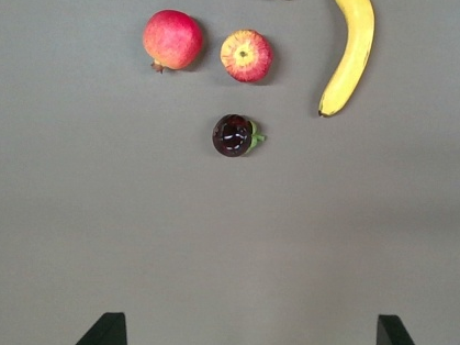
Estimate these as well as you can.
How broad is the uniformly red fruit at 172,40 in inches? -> Approx. 3.0 in.
